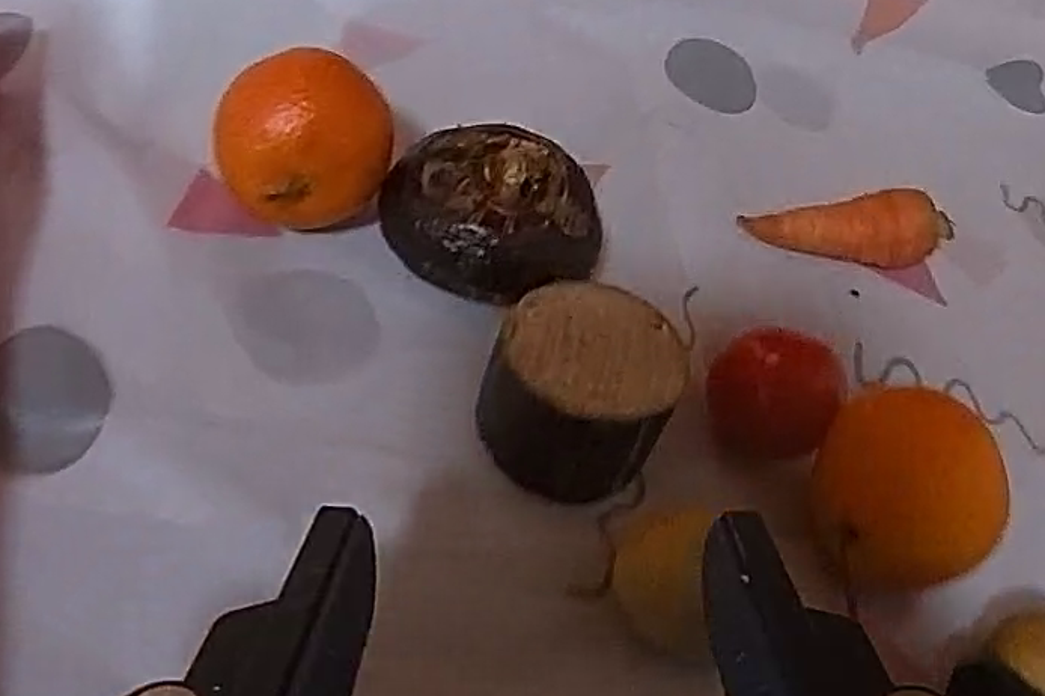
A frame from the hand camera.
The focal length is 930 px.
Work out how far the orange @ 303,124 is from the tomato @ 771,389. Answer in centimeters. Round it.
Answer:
approx. 11 centimeters
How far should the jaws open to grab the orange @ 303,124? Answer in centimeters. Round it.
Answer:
approx. 4 centimeters
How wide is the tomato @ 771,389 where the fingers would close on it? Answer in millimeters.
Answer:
approx. 28 millimeters
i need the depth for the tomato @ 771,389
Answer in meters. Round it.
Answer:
approx. 0.18 meters
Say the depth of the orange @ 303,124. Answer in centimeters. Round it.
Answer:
approx. 18 centimeters
